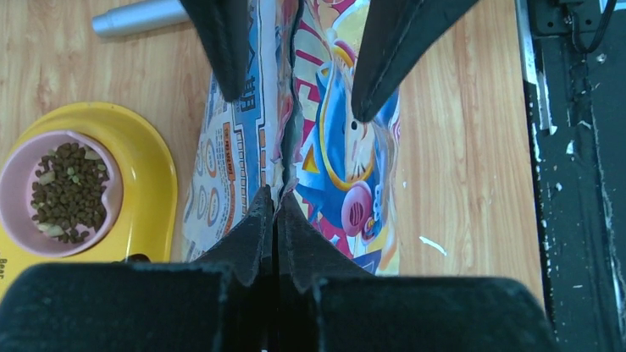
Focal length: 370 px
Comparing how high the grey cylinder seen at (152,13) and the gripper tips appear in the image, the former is higher.
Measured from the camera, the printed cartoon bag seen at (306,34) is 15.9 cm away.
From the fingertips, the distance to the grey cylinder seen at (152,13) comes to 34.2 cm.
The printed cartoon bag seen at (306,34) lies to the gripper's right.
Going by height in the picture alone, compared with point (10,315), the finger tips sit higher.
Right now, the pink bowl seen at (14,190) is 36.5 cm from the gripper tips.
